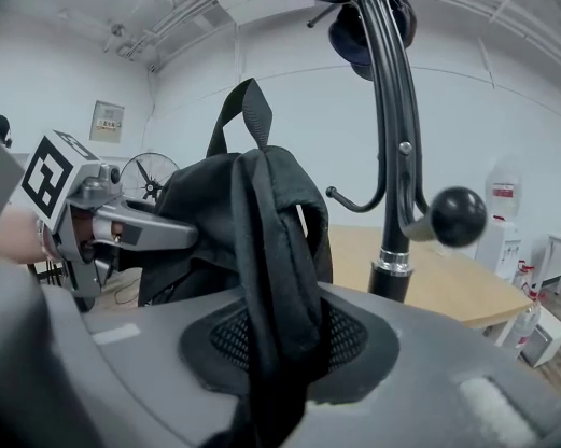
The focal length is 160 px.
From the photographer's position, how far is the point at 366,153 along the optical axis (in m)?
1.058

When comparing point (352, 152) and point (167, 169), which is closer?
point (352, 152)

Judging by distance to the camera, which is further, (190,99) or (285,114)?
(190,99)

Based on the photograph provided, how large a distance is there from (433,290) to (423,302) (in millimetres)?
85

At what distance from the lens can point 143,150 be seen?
211.3cm

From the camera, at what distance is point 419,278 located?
46.2 centimetres

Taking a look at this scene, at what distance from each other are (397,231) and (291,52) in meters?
1.823

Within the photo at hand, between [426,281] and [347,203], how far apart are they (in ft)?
1.674

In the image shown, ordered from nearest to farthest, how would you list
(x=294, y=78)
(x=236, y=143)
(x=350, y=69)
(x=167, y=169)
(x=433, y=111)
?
(x=433, y=111) < (x=350, y=69) < (x=294, y=78) < (x=236, y=143) < (x=167, y=169)

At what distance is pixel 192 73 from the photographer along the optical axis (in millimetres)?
1473

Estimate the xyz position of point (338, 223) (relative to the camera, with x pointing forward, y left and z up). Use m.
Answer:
(1.266, -0.468, -0.001)

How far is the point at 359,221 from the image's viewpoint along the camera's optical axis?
119.7cm

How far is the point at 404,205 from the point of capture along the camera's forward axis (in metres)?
0.131

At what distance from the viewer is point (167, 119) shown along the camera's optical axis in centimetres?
179.2

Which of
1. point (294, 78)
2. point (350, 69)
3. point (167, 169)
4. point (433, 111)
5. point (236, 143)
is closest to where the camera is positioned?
point (433, 111)

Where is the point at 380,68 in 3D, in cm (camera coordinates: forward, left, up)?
(11.6, -11.4, 17.6)

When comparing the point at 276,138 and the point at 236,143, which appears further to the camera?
the point at 236,143

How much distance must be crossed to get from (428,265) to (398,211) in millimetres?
657

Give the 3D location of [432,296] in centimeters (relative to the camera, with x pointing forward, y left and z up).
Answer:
(36.4, -44.9, -23.7)

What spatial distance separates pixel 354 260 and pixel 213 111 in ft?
6.278

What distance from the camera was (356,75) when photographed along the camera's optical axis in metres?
0.907

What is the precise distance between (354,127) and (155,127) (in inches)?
109.98

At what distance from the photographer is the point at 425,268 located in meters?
0.509
